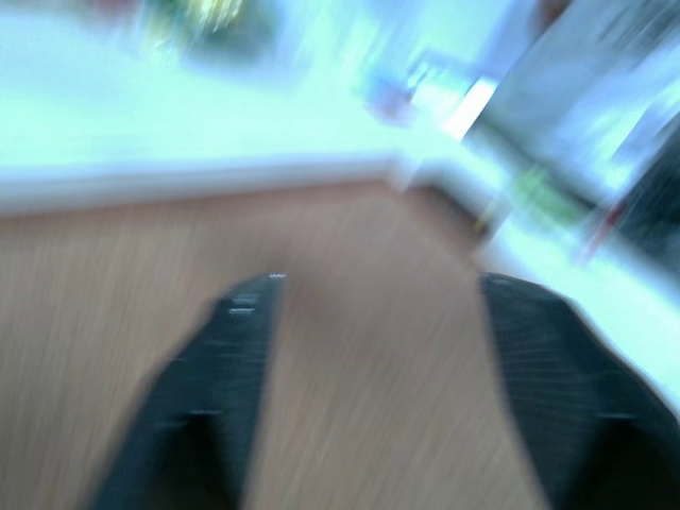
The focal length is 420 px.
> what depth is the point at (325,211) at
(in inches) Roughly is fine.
approx. 11in
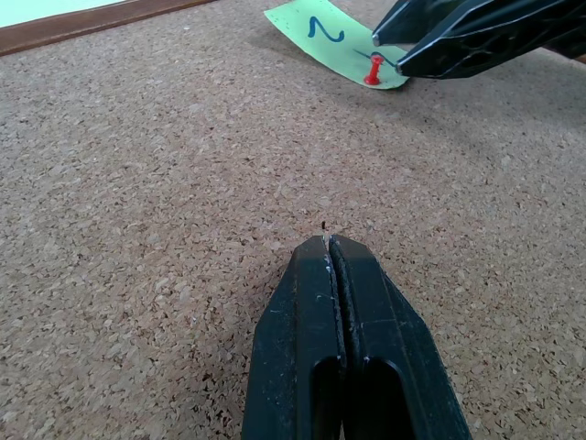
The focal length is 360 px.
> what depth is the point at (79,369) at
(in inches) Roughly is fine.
approx. 3in
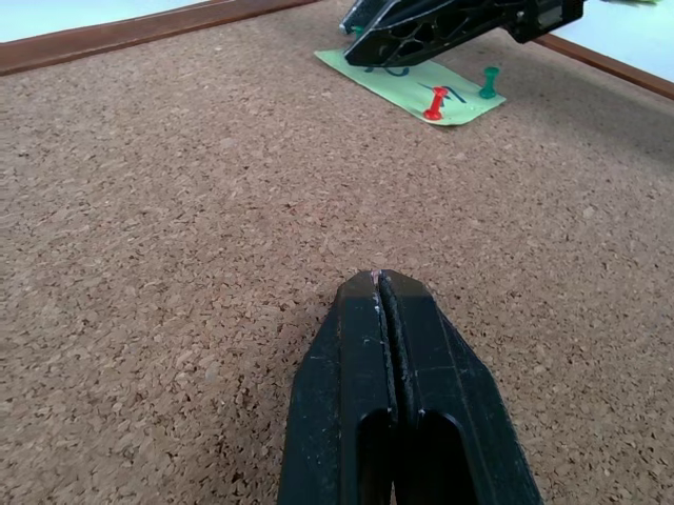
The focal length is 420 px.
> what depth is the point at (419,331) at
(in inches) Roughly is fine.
approx. 3in
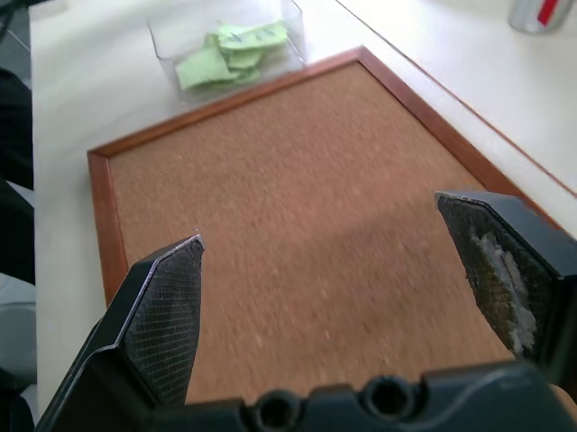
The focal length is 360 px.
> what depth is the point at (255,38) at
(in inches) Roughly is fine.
approx. 14in
